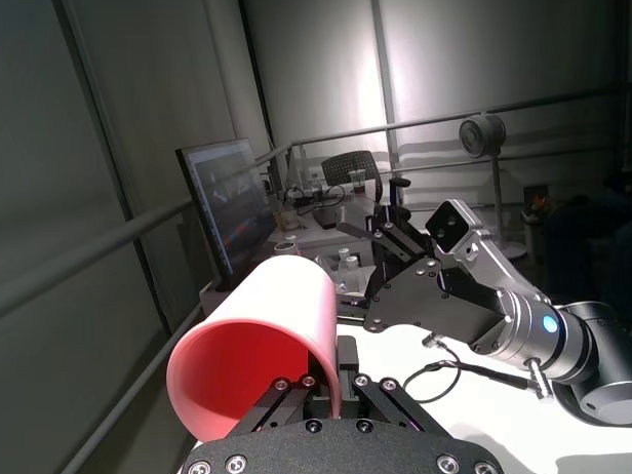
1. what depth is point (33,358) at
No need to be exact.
89 centimetres
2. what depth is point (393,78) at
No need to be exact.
305 centimetres
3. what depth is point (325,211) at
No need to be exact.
195 centimetres
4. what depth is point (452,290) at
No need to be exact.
30 centimetres
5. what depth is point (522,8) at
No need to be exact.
270 centimetres
